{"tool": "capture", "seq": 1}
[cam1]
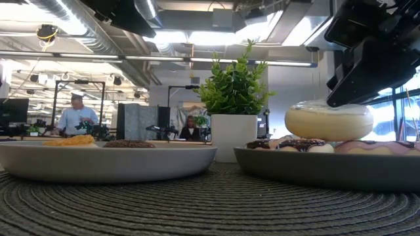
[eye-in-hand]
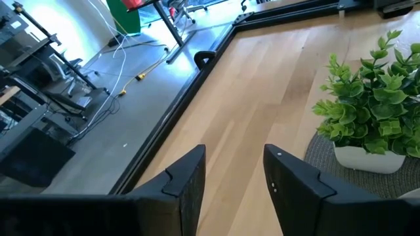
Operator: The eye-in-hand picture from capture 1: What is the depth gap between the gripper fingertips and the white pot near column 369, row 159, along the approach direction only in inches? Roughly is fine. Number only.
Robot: 5
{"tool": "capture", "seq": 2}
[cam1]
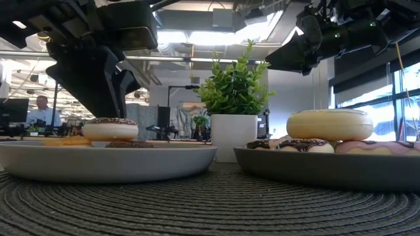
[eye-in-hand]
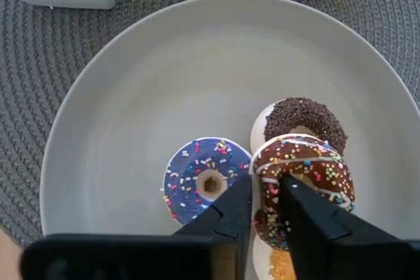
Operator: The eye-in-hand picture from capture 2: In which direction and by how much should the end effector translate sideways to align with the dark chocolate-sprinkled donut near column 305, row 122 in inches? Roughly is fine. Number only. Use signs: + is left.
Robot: -1
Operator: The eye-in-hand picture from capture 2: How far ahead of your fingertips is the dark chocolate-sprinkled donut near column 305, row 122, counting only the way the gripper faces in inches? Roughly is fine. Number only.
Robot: 1
